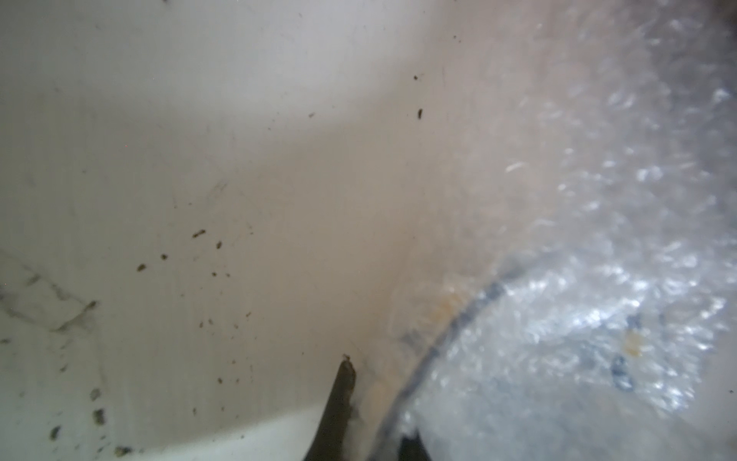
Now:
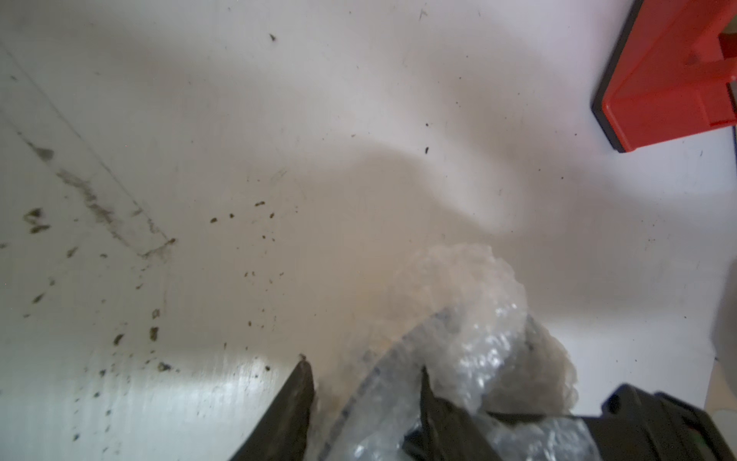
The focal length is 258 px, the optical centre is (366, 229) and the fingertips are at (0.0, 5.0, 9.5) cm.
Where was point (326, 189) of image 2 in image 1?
[287, 195]
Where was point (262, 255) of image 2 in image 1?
[216, 296]
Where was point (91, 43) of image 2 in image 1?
out of view
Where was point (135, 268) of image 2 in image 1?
[52, 347]
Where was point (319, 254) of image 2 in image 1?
[293, 280]
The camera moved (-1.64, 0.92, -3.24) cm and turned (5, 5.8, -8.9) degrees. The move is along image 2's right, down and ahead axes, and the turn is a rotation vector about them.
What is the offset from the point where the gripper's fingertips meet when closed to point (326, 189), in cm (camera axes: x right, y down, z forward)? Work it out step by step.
Same point in image 1: (287, 195)
Lens distortion: small
Without the rotation = (287, 195) rotated by (-5, -5.8, 8.9) degrees = (263, 203)
Disparity in x = 263 − 326 = -63 px
Pixels from centre = 263 − 366 = -103 px
Depth = (focal length × move right − pixels from centre × move ahead) / disparity = (258 × (-1.64) − (-103) × (-3.24)) / (-63) = (-423.12 − 333.72) / (-63) = -756.84 / (-63) = 12.0 cm
Right of the camera ≈ -1.8 cm
Down from the camera ≈ -1.7 cm
Offset = (right, down, depth) − fingertips = (-1.8, -1.7, 12.0) − (0.0, 5.0, 9.5) = (-1.8, -6.7, 2.5) cm
Between the fingers? no
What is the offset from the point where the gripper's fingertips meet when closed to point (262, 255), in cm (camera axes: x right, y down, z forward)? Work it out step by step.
Same point in image 1: (216, 296)
Lens distortion: small
Without the rotation = (216, 296) rotated by (-5, -5.8, 8.9) degrees = (163, 298)
Disparity in x = 163 − 262 = -99 px
Pixels from centre = 163 − 366 = -203 px
Depth = (focal length × move right − pixels from centre × move ahead) / disparity = (258 × (-1.64) − (-203) × (-3.24)) / (-99) = (-423.12 − 657.72) / (-99) = -1080.84 / (-99) = 10.9 cm
Right of the camera = (x − centre x) × depth / focal length = (262 − 366) × 10.9 / 258 = -4.4 cm
Down from the camera = (y − centre y) × depth / focal length = (255 − 229) × 10.9 / 258 = 1.1 cm
Offset = (right, down, depth) − fingertips = (-4.4, 1.1, 10.9) − (0.0, 5.0, 9.5) = (-4.4, -3.9, 1.4) cm
Between the fingers? no
